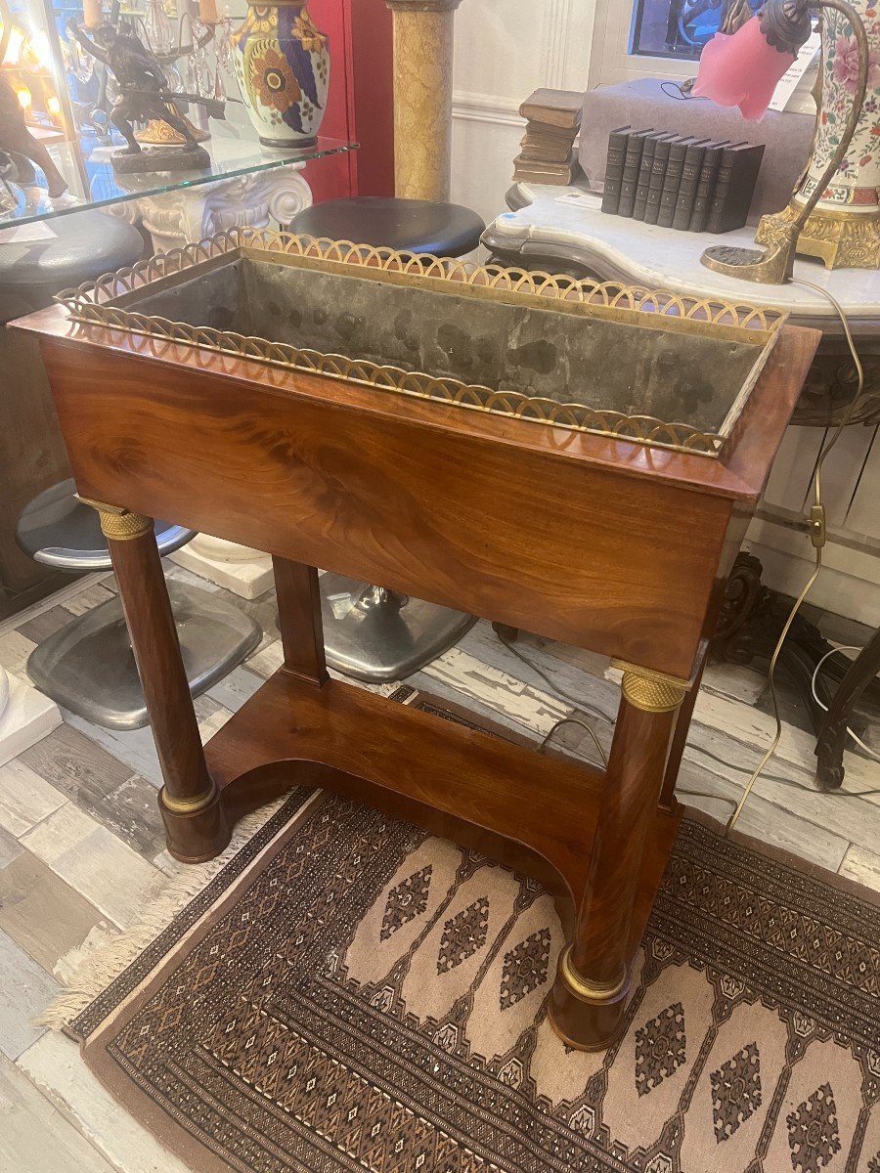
Question: From end to end, how long is the bar stool at x=353, y=604?
Answer: approximately 84 cm

Question: How long do you think the mahogany side panel at x=401, y=502 is?
Answer: approximately 68 cm

